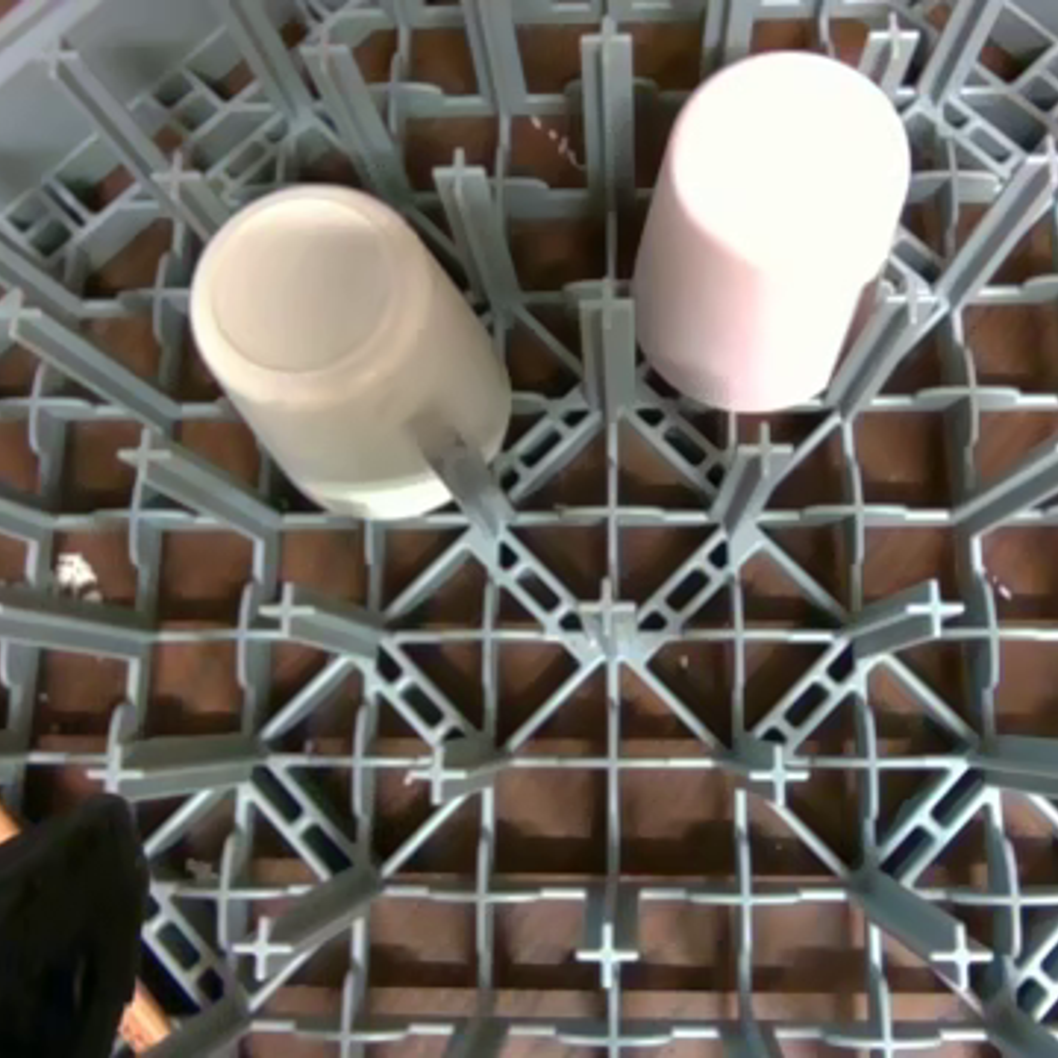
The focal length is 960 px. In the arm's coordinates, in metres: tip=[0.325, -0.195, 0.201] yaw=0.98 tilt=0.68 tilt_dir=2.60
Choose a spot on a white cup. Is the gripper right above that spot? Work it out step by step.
White cup: at (342, 336)
Going straight down, the gripper lands at: (625, 801)
Error right in the picture ≈ -0.064 m
Error up in the picture ≈ 0.105 m
Picture right, in the arm's axes = (cos(yaw), sin(yaw)) = (cos(0.98), sin(0.98)) = (0.557, 0.830)
Picture up, in the arm's axes = (-sin(yaw), cos(yaw)) = (-0.830, 0.557)
Move = error right * picture right + error up * picture up = -0.064 * (0.557, 0.830) + 0.105 * (-0.830, 0.557) = (-0.123, 0.005) m
Target = tip + move = (0.325, -0.195) + (-0.123, 0.005) = (0.202, -0.190) m
Length of the move = sqrt((-0.123)^2 + 0.005^2) = 0.123 m
Lined up (within 0.02 m)? 0.123 >= 0.02, so no
